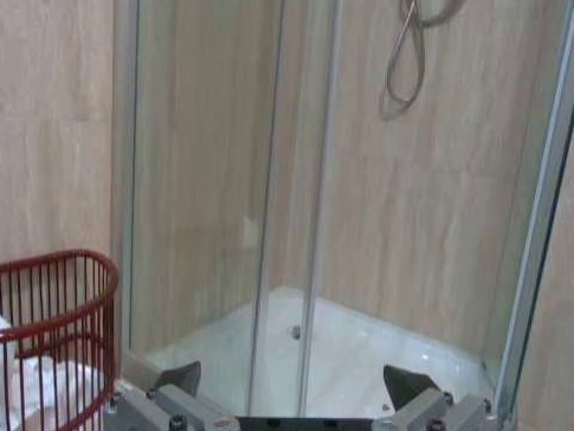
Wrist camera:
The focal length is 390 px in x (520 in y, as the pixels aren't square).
**Question:** So how far away from us is pixel (392, 146) in this picture? Roughly is fine. Don't use digits.
**Answer:** one hundred thirty-eight centimetres

**Question:** So how far away from us is pixel (245, 29) in this picture? Roughly is fine. Don't use digits.
**Answer:** seventy-two centimetres

**Question:** So how far away from us is pixel (488, 278) in this picture? Roughly is fine. Don't use digits.
**Answer:** one hundred twenty-five centimetres

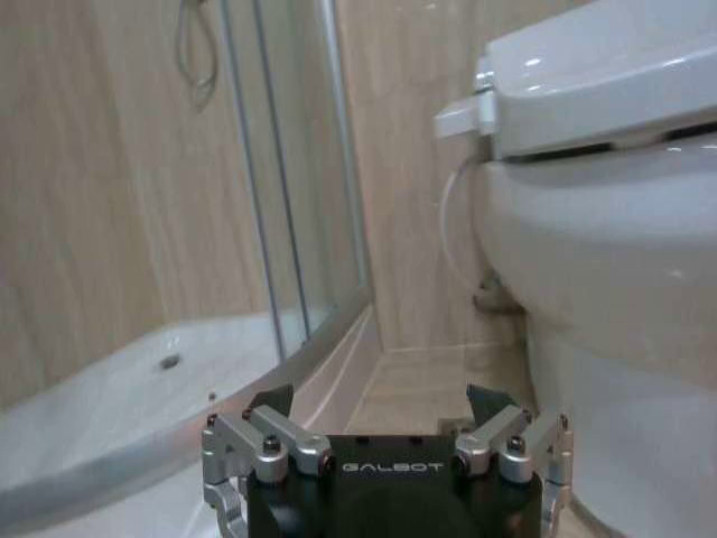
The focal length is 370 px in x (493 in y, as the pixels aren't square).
**Question:** So how far away from us is pixel (132, 66) in this picture? Roughly is fine. Don't use digits.
**Answer:** one hundred twenty-four centimetres

**Question:** So how far away from us is pixel (99, 474) in this picture? Roughly is fine. Don't use digits.
**Answer:** fifty-seven centimetres

**Question:** So how far away from us is pixel (692, 283) in this picture? Roughly is fine. Don't use digits.
**Answer:** thirty-one centimetres

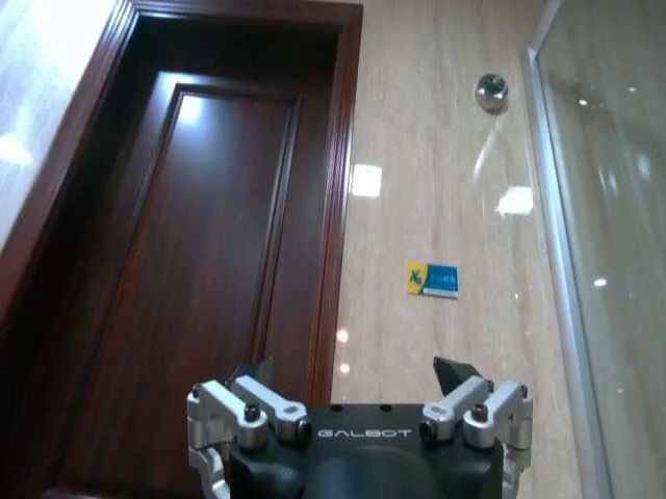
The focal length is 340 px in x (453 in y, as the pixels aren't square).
**Question:** So how far away from us is pixel (343, 99) in this picture? Roughly is fine. Don't use digits.
**Answer:** ninety-nine centimetres

**Question:** So how far away from us is pixel (497, 188) in this picture? Roughly is fine. Don't use digits.
**Answer:** ninety-one centimetres

**Question:** So how far away from us is pixel (554, 105) in this picture? Roughly is fine. Don't use digits.
**Answer:** ninety-eight centimetres

